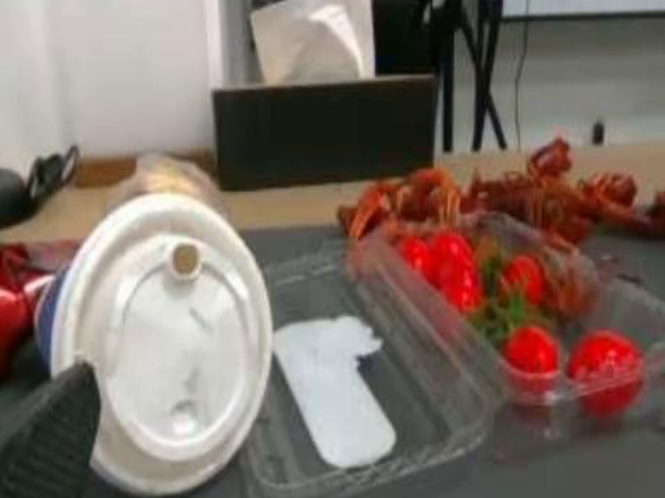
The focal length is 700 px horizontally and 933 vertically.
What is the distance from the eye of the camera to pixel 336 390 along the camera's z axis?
339 mm

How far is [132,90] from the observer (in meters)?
0.743

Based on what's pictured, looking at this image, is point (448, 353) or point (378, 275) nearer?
point (448, 353)

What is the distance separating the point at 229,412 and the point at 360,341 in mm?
117

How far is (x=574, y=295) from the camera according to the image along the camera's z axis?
0.391 meters

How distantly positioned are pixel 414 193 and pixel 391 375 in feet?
0.712

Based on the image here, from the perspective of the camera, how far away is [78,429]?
11.1 cm

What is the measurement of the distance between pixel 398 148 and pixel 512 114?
223.9 centimetres

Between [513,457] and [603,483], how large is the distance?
36mm

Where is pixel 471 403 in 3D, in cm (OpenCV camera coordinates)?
(5.9, 5.0, 29.8)

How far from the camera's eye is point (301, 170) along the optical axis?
712 millimetres

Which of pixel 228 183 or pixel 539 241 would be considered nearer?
pixel 539 241

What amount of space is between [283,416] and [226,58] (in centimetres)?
54.9

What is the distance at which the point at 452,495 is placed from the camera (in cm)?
27.2

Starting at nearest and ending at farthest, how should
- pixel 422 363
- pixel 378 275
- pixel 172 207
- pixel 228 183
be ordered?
1. pixel 172 207
2. pixel 422 363
3. pixel 378 275
4. pixel 228 183

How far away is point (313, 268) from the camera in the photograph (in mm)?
454

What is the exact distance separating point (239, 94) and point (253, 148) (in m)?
0.042

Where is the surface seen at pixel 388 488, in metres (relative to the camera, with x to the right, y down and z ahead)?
(0.022, 0.073, 0.277)

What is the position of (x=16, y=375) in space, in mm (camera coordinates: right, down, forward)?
(-171, 51, 368)

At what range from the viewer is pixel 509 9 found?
2.557m

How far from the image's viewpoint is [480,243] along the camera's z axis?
43.6cm

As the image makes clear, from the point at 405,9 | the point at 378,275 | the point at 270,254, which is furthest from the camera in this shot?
the point at 405,9

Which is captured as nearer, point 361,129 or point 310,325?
point 310,325
